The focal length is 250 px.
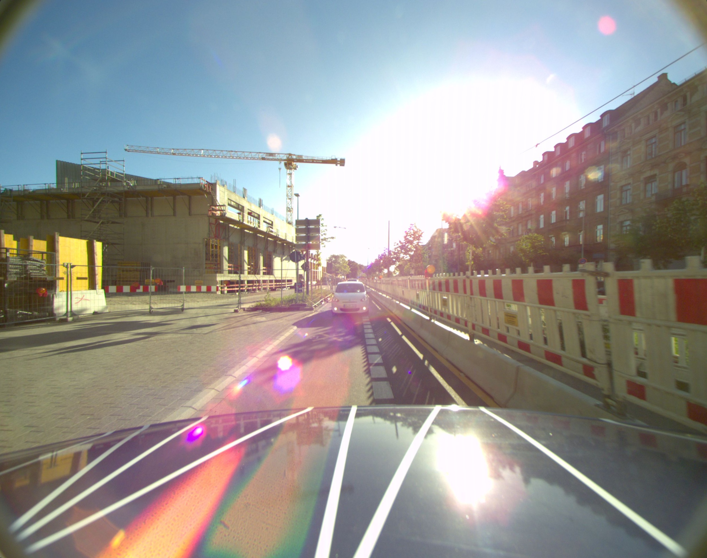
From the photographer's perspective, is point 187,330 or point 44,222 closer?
point 187,330

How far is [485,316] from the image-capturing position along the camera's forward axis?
11.2 ft

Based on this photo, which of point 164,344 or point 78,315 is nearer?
point 164,344

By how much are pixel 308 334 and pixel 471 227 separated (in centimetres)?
778

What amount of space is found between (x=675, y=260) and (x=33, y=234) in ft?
199

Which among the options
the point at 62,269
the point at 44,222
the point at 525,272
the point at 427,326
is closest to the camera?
the point at 427,326

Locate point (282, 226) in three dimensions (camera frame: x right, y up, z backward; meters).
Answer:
(-11.98, 9.18, -41.19)

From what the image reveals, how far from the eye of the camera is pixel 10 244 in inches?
374

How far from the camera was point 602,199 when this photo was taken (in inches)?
1173

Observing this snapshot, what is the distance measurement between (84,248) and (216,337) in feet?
25.8

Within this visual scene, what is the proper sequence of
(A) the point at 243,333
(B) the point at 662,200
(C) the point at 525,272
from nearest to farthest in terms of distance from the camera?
(A) the point at 243,333 < (B) the point at 662,200 < (C) the point at 525,272

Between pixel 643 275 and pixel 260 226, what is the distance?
43134 mm

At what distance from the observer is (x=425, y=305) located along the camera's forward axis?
6.42 meters

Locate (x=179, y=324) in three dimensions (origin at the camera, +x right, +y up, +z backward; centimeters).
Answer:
(-642, -155, -908)

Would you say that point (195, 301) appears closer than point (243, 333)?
No

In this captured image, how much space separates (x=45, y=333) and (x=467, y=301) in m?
11.5

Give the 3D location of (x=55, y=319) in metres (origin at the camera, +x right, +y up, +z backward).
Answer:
(-10.46, -1.30, -8.68)

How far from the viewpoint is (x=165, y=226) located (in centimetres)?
2547

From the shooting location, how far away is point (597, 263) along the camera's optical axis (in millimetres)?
30861

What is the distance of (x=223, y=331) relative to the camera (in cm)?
812

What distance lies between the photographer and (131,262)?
85.2 feet

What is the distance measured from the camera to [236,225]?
85.2ft

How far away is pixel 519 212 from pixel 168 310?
52.7 meters
